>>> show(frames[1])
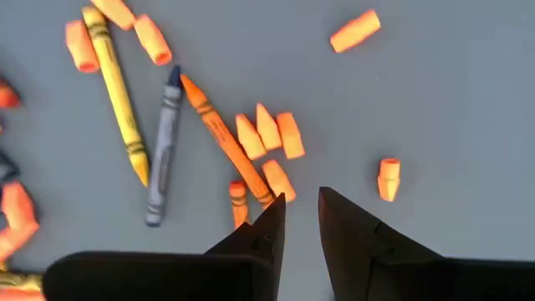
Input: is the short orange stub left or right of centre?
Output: right
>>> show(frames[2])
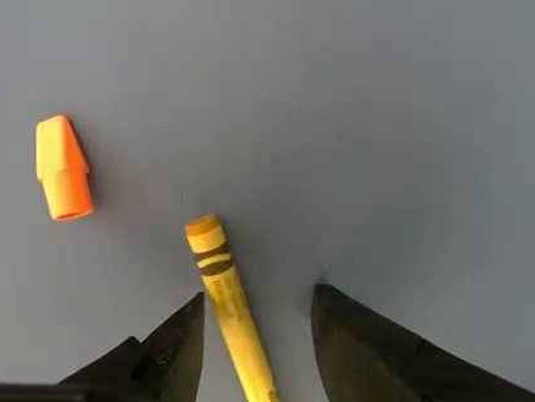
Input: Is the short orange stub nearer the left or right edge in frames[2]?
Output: left
